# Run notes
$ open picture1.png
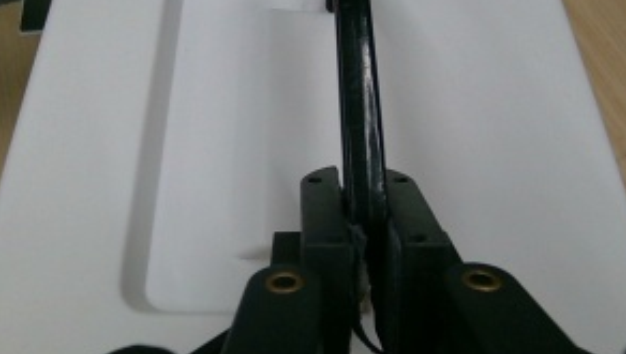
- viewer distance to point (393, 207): 8.8 cm
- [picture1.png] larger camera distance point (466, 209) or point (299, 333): point (466, 209)
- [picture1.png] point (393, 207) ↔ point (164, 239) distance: 9.7 cm
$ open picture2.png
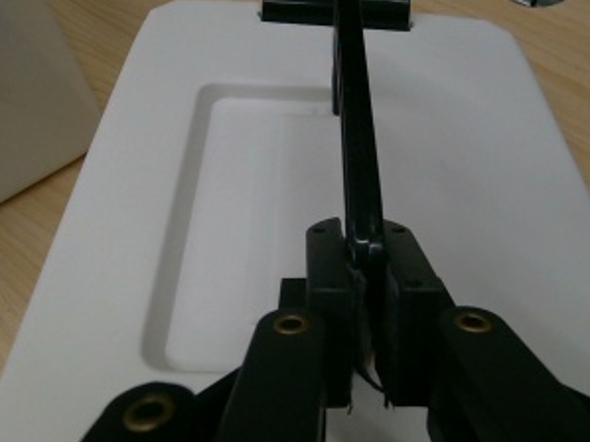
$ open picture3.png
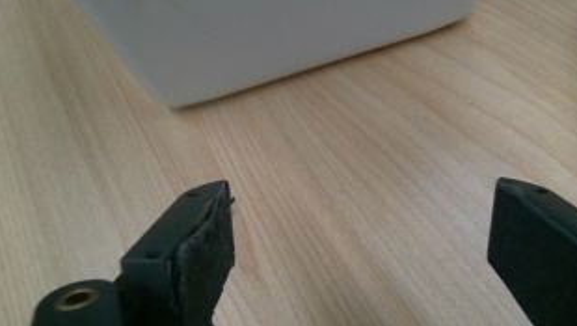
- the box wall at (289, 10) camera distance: 15.3 cm
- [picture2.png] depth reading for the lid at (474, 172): 18.5 cm
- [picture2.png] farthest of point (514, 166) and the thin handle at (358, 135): point (514, 166)
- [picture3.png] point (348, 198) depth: 15.3 cm
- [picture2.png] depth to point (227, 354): 14.2 cm
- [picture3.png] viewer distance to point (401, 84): 17.5 cm
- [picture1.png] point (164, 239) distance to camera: 15.8 cm
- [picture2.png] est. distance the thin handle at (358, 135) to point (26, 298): 21.0 cm
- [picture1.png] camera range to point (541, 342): 5.7 cm
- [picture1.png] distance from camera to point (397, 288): 7.6 cm
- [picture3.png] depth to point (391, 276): 13.5 cm
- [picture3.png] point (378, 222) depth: 14.6 cm
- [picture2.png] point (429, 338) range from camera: 7.4 cm
